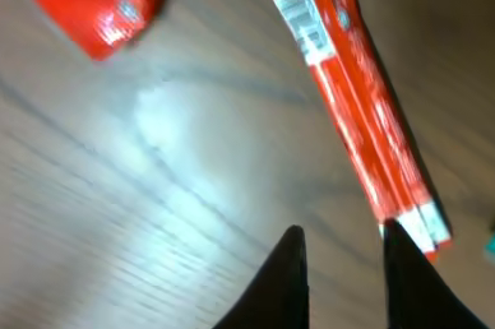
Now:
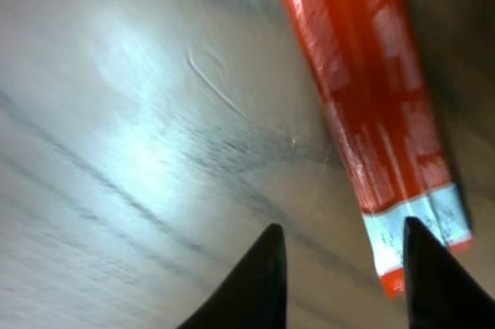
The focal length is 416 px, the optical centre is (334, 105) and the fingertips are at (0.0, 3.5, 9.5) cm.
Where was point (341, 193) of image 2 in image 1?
[363, 211]
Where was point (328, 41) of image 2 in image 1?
[349, 120]
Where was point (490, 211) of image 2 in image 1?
[461, 218]
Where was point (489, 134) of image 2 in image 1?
[452, 167]
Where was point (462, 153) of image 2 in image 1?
[437, 180]
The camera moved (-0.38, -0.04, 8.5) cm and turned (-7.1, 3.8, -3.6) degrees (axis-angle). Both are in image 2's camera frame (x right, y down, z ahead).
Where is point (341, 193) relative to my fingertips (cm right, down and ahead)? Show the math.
Match in image 1: (363, 211)
Lens distortion: small
Without the rotation = (363, 211) rotated by (7.1, -3.8, 3.6) degrees = (330, 158)
Parallax in y = 158 - 193 = -35 px
Pixels from centre = 158 - 105 = 53 px
Depth = (focal length * move down - pixels from centre * move ahead) / parallax = (416 * (-0.04) - 53 * 8.5) / (-35) = (-16.64 - 450.5) / (-35) = -467.14 / (-35) = 13.3 cm
Right of the camera = (x - centre x) * depth / focal length = (341 - 334) * 13.3 / 416 = 0.2 cm
Down from the camera = (y - centre y) * depth / focal length = (193 - 105) * 13.3 / 416 = 2.8 cm
Offset = (right, down, depth) - fingertips = (0.2, 2.8, 13.3) - (0.0, 3.5, 9.5) = (0.2, -0.7, 3.8) cm
Between the fingers? no
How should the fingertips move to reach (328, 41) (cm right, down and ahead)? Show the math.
Match in image 1: (349, 120)
Lens distortion: small
Without the rotation = (349, 120) rotated by (7.1, -3.8, 3.6) degrees = (322, 68)
Parallax in y = 68 - 41 = 27 px
Pixels from centre = 68 - 105 = -37 px
Depth = (focal length * move down - pixels from centre * move ahead) / parallax = (416 * (-0.04) - (-37) * 8.5) / 27 = (-16.64 - (-314.5)) / 27 = 297.86 / 27 = 11.0 cm
Right of the camera = (x - centre x) * depth / focal length = (328 - 334) * 11.0 / 416 = -0.2 cm
Down from the camera = (y - centre y) * depth / focal length = (41 - 105) * 11.0 / 416 = -1.7 cm
Offset = (right, down, depth) - fingertips = (-0.2, -1.7, 11.0) - (0.0, 3.5, 9.5) = (-0.2, -5.2, 1.5) cm
Between the fingers? no
